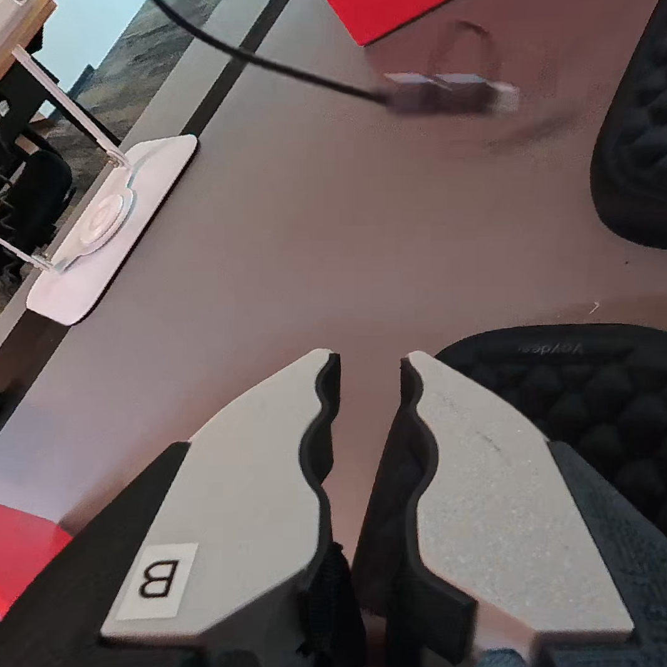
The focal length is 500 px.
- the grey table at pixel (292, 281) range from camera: 33 cm.
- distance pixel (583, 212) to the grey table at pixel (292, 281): 17 cm.
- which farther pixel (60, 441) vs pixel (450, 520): Pixel (60, 441).
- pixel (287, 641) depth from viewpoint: 7 cm.
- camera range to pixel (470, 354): 20 cm.
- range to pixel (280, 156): 43 cm.
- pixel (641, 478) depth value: 14 cm.
